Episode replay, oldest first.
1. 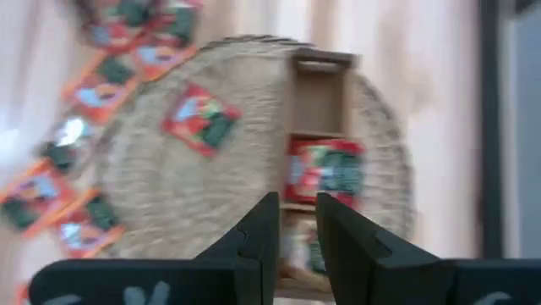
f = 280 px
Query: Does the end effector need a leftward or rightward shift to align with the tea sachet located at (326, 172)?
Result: right
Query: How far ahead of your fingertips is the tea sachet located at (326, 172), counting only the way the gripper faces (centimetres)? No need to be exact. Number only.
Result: 16
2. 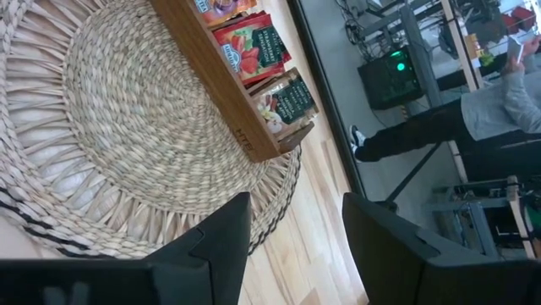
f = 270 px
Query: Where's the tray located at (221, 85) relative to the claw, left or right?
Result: left
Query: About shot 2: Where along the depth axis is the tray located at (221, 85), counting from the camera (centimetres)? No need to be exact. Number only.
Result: 32
